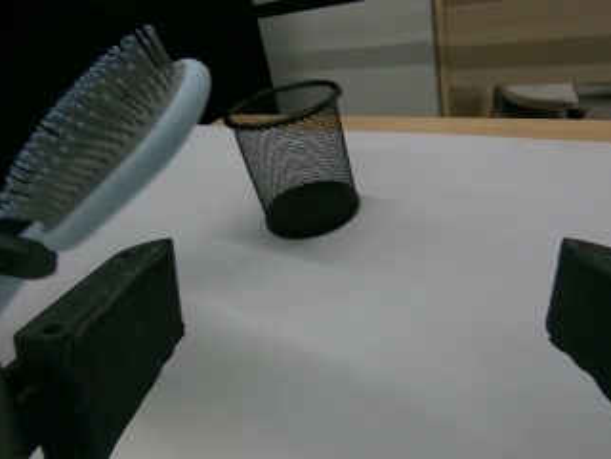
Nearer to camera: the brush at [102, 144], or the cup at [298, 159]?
the brush
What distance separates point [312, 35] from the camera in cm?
about 157.7 centimetres
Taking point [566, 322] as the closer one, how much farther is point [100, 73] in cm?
about 9.2 centimetres
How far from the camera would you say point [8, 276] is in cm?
about 23.7 centimetres
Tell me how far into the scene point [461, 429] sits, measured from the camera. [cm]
about 17.6 centimetres
